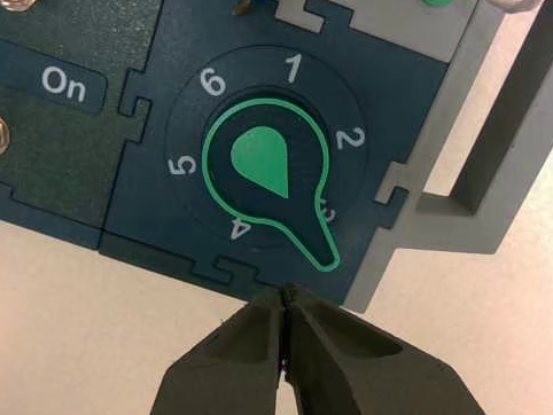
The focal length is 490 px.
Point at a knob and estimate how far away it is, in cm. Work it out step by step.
Position in the image: (270, 174)
Edges: (208, 192), (326, 180)
Size in the image = √((326 - 208)² + (192 - 180)²) = 119 px
Physical size ≈ 3.9 cm
Distance = focal length · physical size / size in the image = 490 · 3.9 / 119 = 16.1 cm
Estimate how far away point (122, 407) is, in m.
0.33
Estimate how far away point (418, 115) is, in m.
0.17
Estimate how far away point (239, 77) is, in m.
0.17
